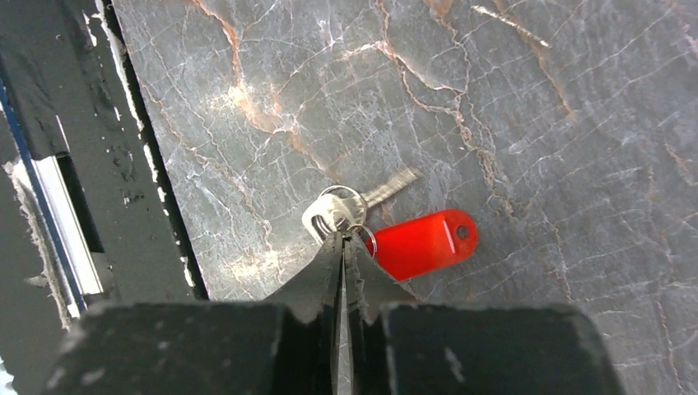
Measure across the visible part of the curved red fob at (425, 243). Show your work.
Actual span ≈ 2.2 cm
Edges: (417, 218), (433, 269)
Span in the image = √((433 − 417)² + (269 − 218)²) = 53 px
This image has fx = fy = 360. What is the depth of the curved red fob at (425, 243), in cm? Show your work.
Depth = focal length × actual span / span in the image = 360 × 2.2 / 53 = 14.9 cm
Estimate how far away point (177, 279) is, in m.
0.17
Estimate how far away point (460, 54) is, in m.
0.14
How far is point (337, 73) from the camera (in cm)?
14.9
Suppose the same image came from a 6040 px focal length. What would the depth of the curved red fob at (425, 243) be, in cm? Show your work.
Depth = focal length × actual span / span in the image = 6040 × 2.2 / 53 = 250.7 cm
